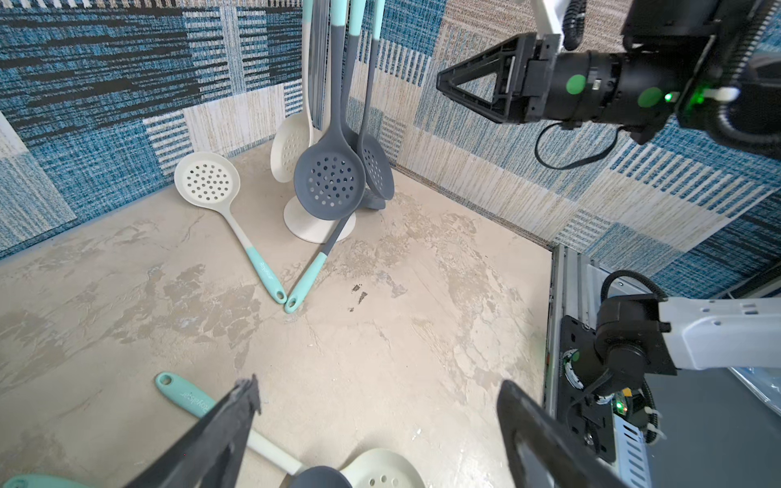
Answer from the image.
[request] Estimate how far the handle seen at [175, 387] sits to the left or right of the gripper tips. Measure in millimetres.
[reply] 222 left
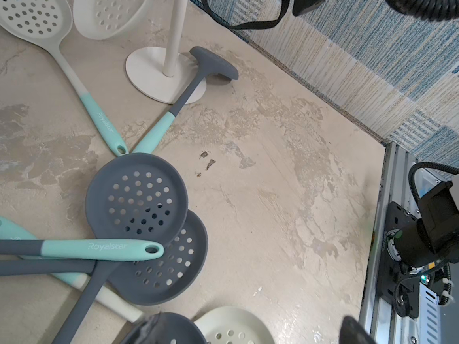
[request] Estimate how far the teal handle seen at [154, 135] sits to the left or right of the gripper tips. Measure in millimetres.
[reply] 137 left
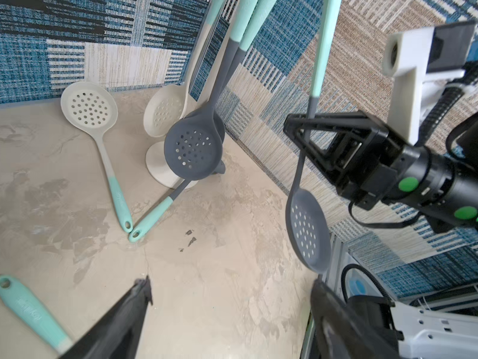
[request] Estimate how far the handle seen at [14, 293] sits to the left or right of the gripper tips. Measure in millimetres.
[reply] 259 left
